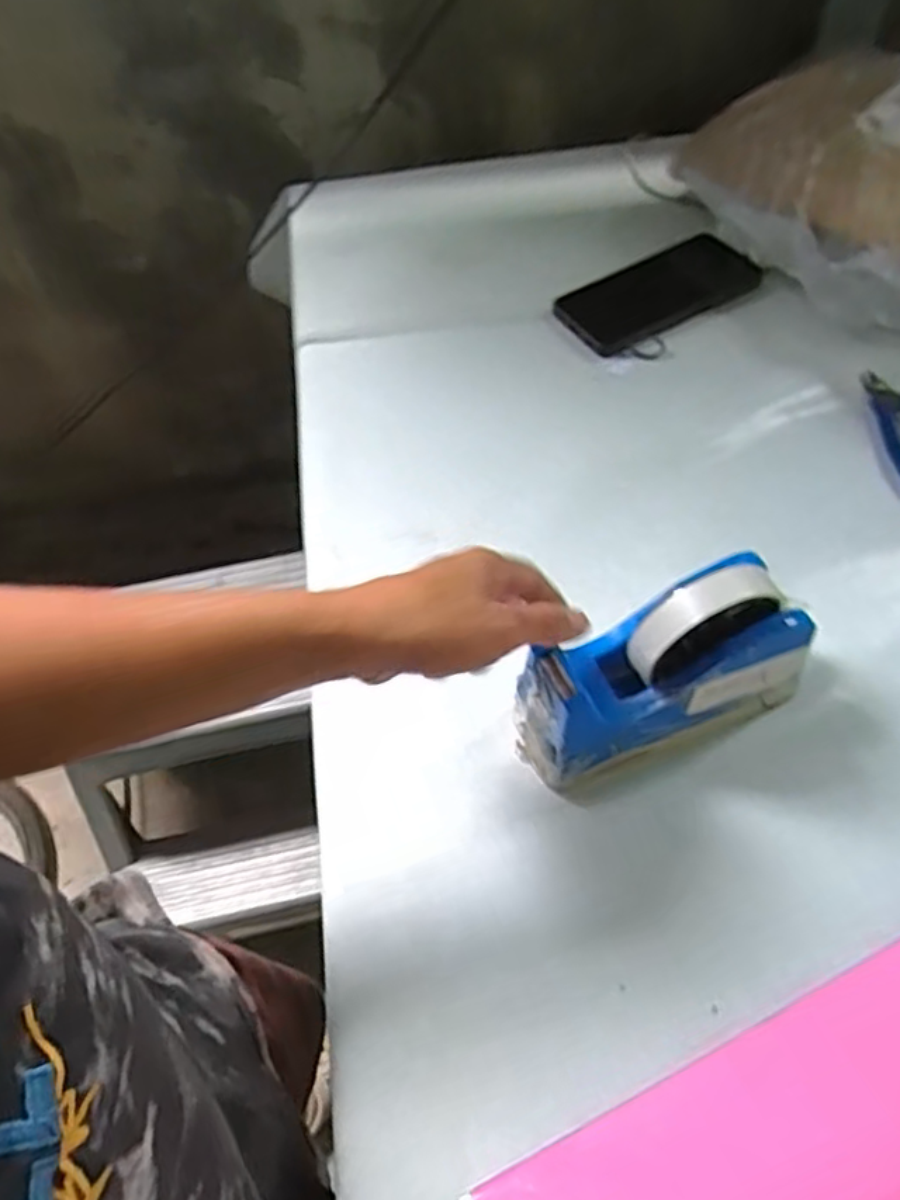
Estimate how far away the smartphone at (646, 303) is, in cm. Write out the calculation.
Edges: (574, 334), (741, 253)
True size across the line of sight: about 15.9 cm
Size in the image = sqrt((741 - 574)^2 + (334 - 253)^2) = 186 px
Focal length: about 810 px
Depth = focal length * true size / size in the image = 810 * 15.9 / 186 = 69.2 cm
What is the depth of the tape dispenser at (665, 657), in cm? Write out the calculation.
Edges: (519, 754), (812, 618)
True size across the line of sight: about 17.6 cm
Size in the image = sqrt((812 - 519)^2 + (754 - 618)^2) = 323 px
Depth = focal length * true size / size in the image = 810 * 17.6 / 323 = 44.1 cm
